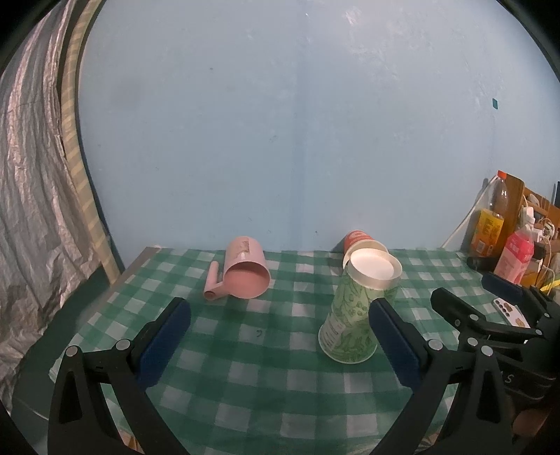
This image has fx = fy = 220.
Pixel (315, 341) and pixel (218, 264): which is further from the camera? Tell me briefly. Probably pixel (218, 264).
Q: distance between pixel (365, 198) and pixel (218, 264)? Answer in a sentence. I'd say 13.0 inches.
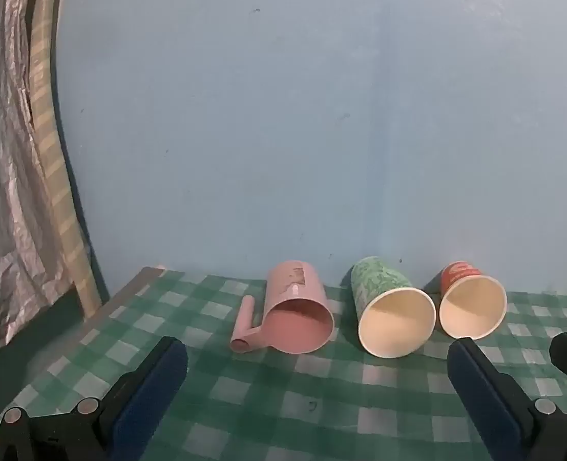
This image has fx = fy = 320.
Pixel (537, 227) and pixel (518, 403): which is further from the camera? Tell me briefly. Probably pixel (537, 227).
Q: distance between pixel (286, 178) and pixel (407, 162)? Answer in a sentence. I'd say 6.4 inches.
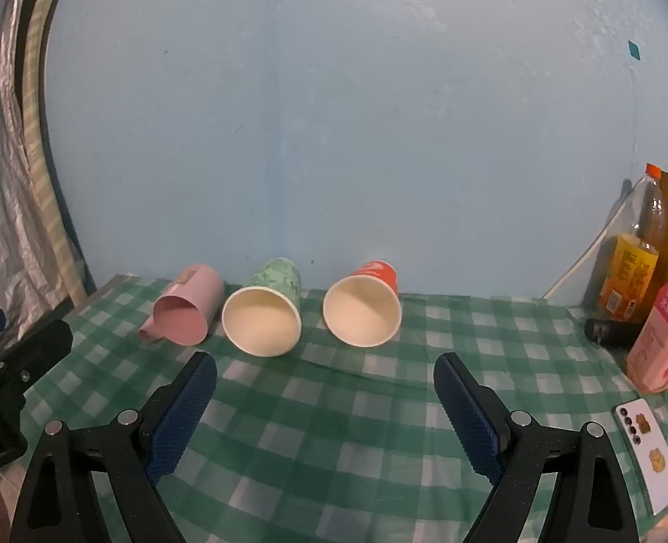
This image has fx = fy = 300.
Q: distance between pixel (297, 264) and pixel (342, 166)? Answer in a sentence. I'd say 6.1 inches.
